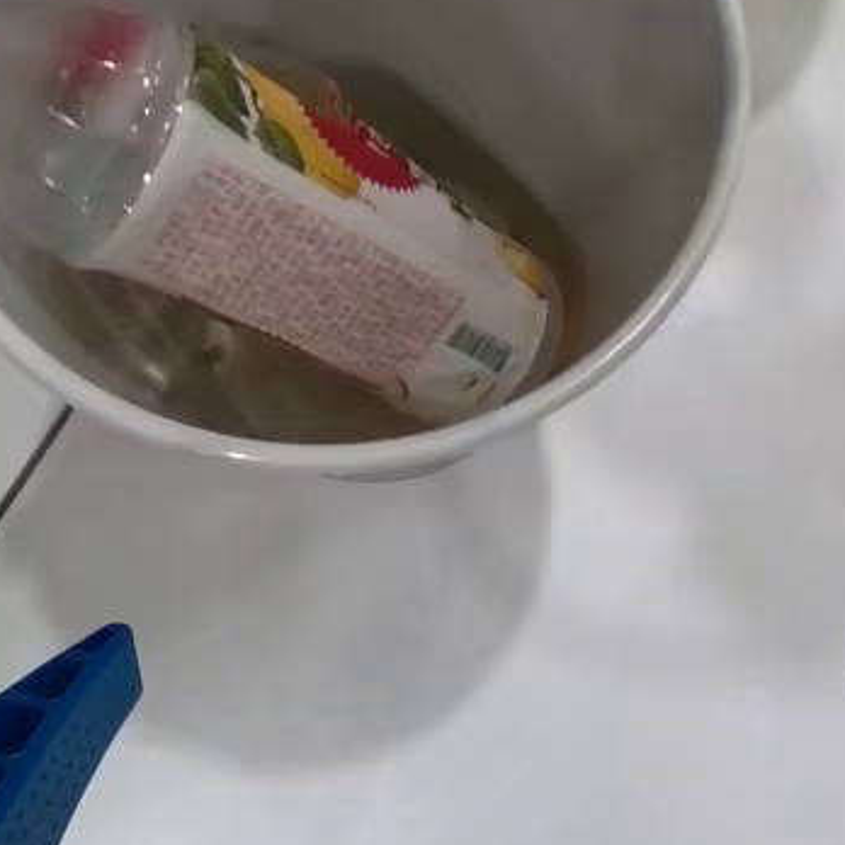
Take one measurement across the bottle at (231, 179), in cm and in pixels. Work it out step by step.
Physical size ≈ 6.2 cm
Edge pixels: (181, 296), (276, 78)
Apparent size = √((276 − 181)² + (296 − 78)²) = 238 px
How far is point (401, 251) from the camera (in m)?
0.27
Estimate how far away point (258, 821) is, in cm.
39.6
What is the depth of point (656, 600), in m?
0.43
